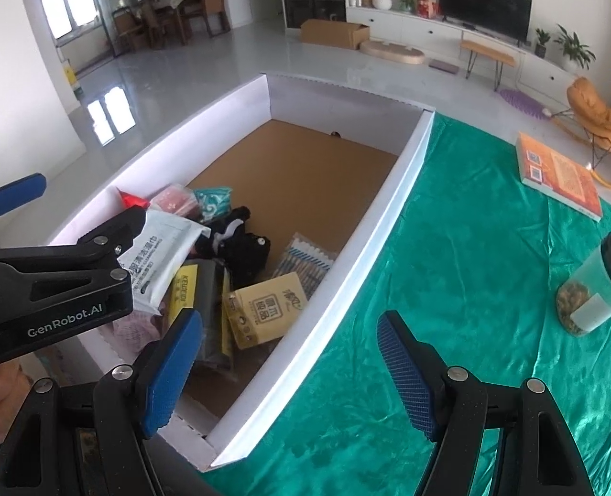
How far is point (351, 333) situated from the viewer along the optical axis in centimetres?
29.4

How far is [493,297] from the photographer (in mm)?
302

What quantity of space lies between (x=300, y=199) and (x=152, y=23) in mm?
4699

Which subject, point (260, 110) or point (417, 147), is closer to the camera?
point (417, 147)

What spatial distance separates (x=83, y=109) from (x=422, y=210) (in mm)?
3422

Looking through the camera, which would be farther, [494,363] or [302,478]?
[494,363]

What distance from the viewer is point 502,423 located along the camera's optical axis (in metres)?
0.063

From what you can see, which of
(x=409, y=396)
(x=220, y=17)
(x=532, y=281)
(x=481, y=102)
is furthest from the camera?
(x=220, y=17)

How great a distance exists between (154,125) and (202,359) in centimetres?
203.1

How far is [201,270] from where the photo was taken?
0.283m

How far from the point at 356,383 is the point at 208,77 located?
2.675 meters

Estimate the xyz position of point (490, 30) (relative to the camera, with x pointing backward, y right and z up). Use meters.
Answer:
(-1.721, 1.727, 1.927)

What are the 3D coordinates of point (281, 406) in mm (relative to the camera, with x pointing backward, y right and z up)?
(-237, -19, -142)

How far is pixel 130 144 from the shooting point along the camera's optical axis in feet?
5.368

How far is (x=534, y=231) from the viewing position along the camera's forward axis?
0.353m

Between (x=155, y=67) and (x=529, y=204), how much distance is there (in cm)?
377.7

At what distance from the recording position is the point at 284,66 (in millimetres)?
2159

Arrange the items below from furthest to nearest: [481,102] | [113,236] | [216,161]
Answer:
[481,102]
[216,161]
[113,236]

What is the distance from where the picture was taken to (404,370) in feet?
0.294

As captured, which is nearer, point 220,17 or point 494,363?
point 494,363

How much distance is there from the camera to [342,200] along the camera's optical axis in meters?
0.394

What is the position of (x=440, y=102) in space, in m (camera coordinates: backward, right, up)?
(-1.678, 0.930, 0.973)

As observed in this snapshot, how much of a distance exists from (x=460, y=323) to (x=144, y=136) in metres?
2.052
